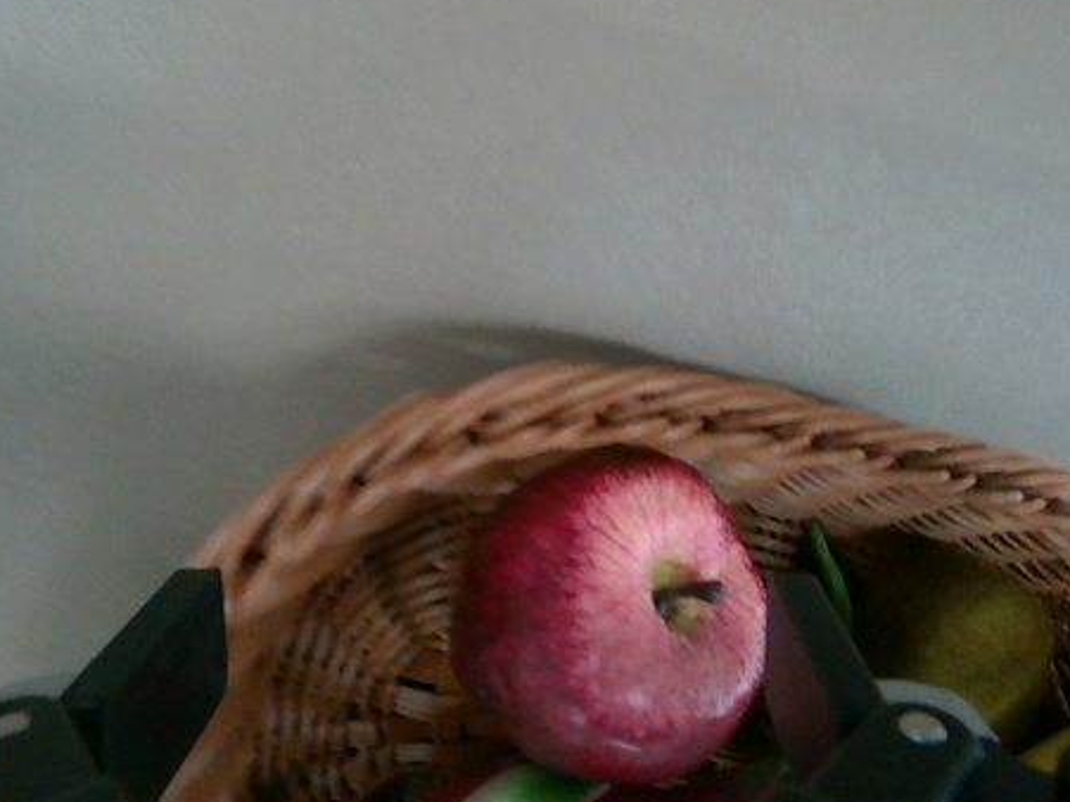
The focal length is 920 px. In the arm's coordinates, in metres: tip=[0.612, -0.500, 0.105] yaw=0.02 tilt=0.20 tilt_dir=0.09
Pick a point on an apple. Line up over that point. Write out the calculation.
Apple: pixel (606, 615)
Spot straight below the gripper: (469, 545)
Offset right in the picture: about 0.027 m
Offset up in the picture: about -0.011 m
Picture right, in the arm's axes = (cos(yaw), sin(yaw)) = (cos(0.02), sin(0.02)) = (1.000, 0.020)
Picture up, in the arm's axes = (-sin(yaw), cos(yaw)) = (-0.020, 1.000)
Move = offset right * picture right + offset up * picture up = 0.027 * (1.000, 0.020) + (-0.011) * (-0.020, 1.000) = (0.027, -0.010) m
Target = tip + move = (0.612, -0.500) + (0.027, -0.010) = (0.639, -0.510) m
Distance to move = sqrt(0.027^2 + (-0.010)^2) = 0.029 m
Lined up before moving (within 0.02 m)? 0.029 >= 0.02, so no
